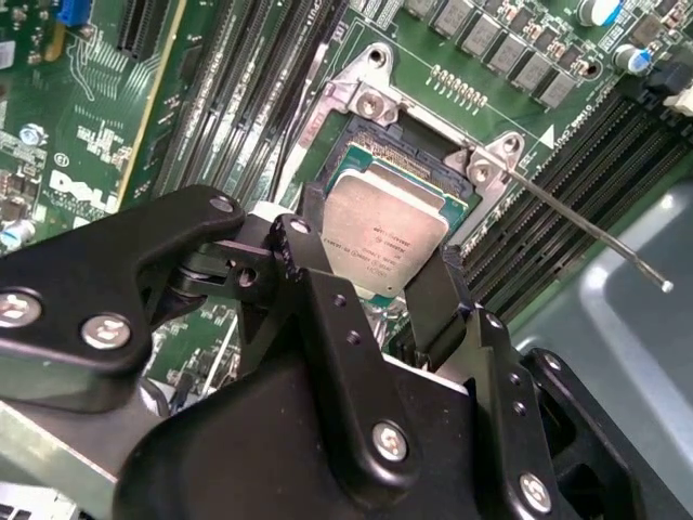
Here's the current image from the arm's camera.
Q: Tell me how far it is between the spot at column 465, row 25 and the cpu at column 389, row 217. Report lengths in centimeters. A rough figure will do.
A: Estimated: 6 centimeters.
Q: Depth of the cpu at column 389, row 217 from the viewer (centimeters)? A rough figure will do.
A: Roughly 14 centimeters.
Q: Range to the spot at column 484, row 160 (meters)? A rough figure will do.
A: That's 0.15 meters.
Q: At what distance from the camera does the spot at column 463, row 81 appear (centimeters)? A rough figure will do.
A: Somewhere near 14 centimeters.
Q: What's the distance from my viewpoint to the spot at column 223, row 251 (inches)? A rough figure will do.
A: The depth is 4 inches.
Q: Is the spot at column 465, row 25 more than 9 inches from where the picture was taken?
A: no
